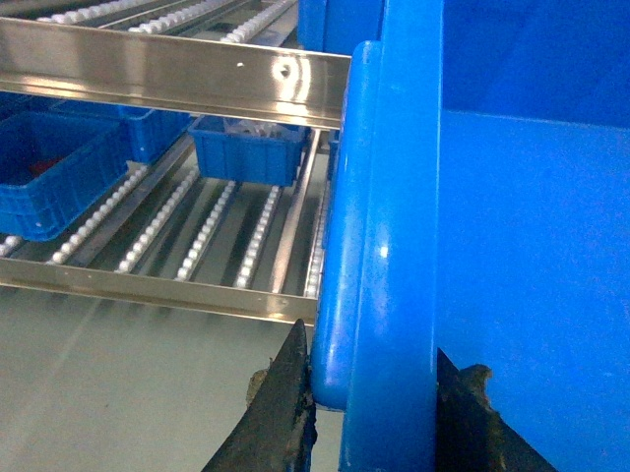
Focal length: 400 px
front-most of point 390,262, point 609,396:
point 390,262
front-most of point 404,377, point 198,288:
point 404,377
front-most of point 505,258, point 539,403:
point 539,403
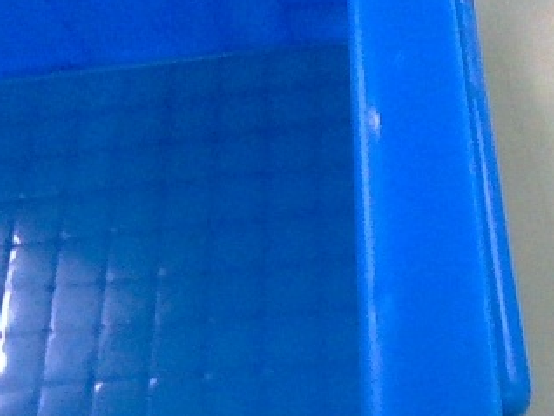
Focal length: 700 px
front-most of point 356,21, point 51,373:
point 356,21
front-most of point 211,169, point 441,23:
point 441,23
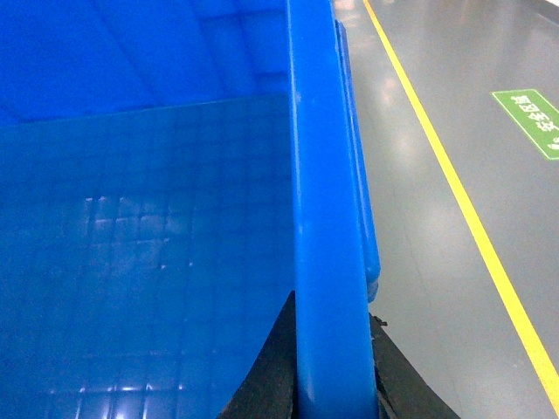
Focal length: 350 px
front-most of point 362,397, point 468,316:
point 362,397
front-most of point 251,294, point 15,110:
point 251,294
